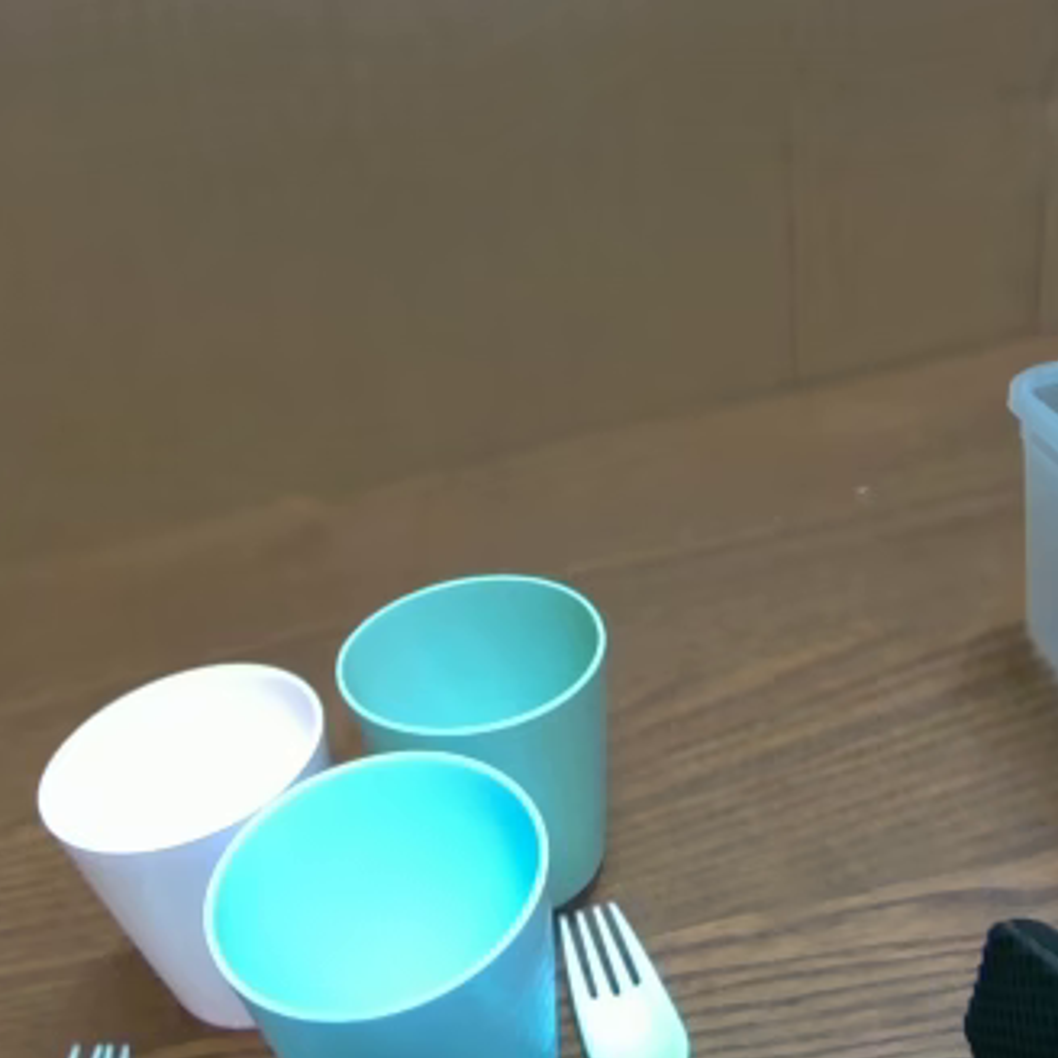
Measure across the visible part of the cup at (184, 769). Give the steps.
Physical size ≈ 7.8 cm
Endpoints: (133, 943), (216, 665)
Apparent size = √((216 - 133)² + (943 - 665)²) = 290 px
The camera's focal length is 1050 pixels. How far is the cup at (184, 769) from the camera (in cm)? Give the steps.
Distance from the camera = focal length × physical size / apparent size = 1050 × 7.8 / 290 = 28.2 cm
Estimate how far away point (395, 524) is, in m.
0.563
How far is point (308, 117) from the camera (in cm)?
51.6
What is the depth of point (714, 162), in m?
0.547
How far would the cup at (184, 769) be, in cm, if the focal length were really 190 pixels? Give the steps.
Distance from the camera = focal length × physical size / apparent size = 190 × 7.8 / 290 = 5.1 cm
